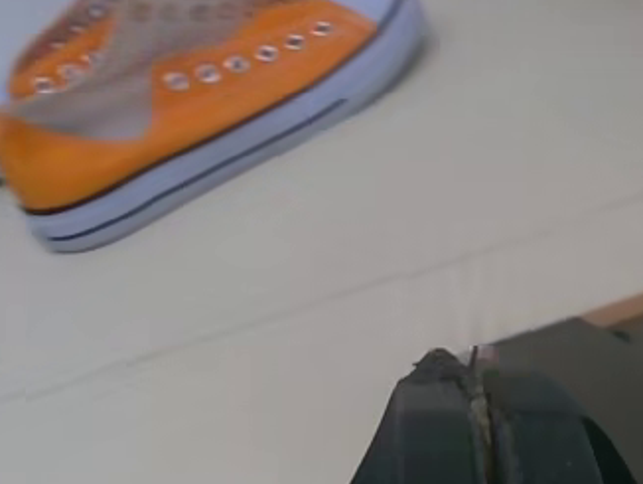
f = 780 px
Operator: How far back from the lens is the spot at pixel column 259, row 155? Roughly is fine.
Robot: about 44 centimeters
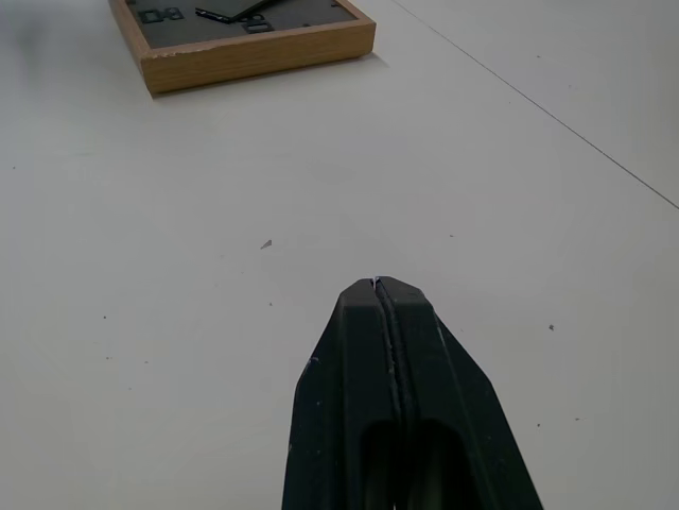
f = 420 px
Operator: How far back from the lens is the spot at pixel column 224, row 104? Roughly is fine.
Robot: about 26 centimeters
